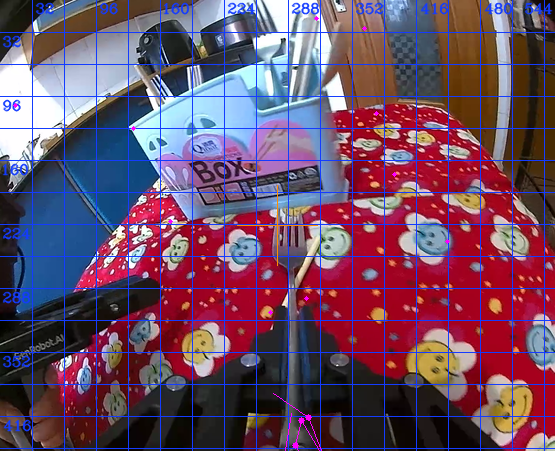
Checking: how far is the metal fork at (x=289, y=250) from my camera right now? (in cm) The depth of the metal fork at (x=289, y=250) is 17.2 cm.
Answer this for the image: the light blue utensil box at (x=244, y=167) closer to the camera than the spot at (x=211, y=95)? No
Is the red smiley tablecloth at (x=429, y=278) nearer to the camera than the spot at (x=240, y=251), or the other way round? Of the spot at (x=240, y=251) and the red smiley tablecloth at (x=429, y=278), the camera is closer to the red smiley tablecloth at (x=429, y=278).
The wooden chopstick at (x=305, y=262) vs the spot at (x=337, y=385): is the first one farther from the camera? Yes
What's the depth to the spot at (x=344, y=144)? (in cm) From the lens, the spot at (x=344, y=144) is about 30.3 cm away.
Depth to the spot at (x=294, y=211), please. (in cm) The estimated depth of the spot at (x=294, y=211) from the camera is 20.5 cm.
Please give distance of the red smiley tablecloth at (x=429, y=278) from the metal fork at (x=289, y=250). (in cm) A string stretched from the red smiley tablecloth at (x=429, y=278) to the metal fork at (x=289, y=250) would measure 9.8 cm.
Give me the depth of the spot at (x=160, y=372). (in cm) The range from the camera to the spot at (x=160, y=372) is 13.9 cm.
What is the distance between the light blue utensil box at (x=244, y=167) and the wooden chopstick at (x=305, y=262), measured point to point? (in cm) The real-world distance between the light blue utensil box at (x=244, y=167) and the wooden chopstick at (x=305, y=262) is approximately 9.4 cm.
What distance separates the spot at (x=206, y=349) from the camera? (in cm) In camera coordinates, the spot at (x=206, y=349) has a depth of 14.5 cm.
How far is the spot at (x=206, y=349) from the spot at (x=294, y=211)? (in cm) Measured point to point, the spot at (x=206, y=349) and the spot at (x=294, y=211) are 12.9 cm apart.
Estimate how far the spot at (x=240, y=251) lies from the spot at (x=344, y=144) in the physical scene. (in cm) The spot at (x=344, y=144) and the spot at (x=240, y=251) sit about 20.3 cm from each other.
